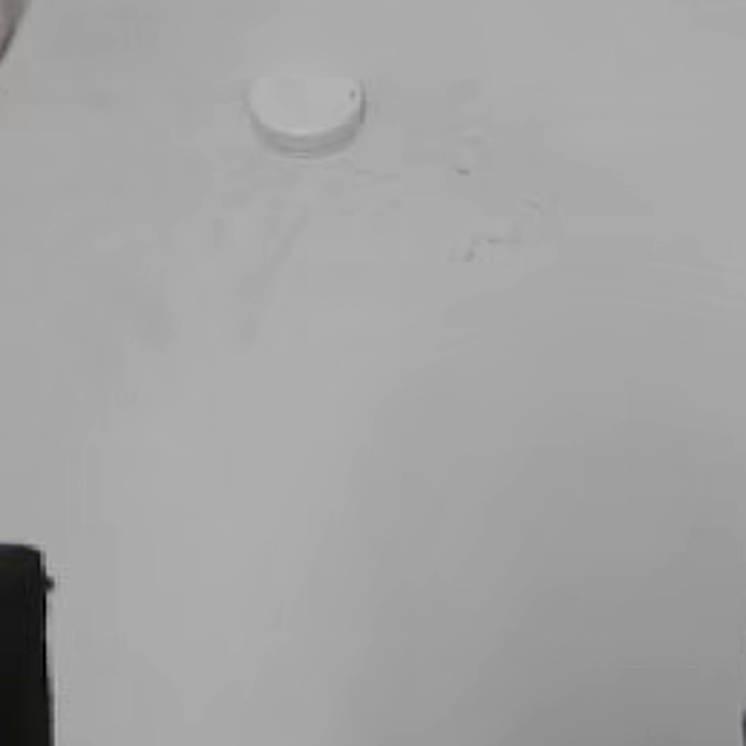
Not the length, the width: how wide is the round white cap near (309, 113)? Answer in centimetres. Reply in plain English. The real-world width of the round white cap near (309, 113) is close to 3.9cm.
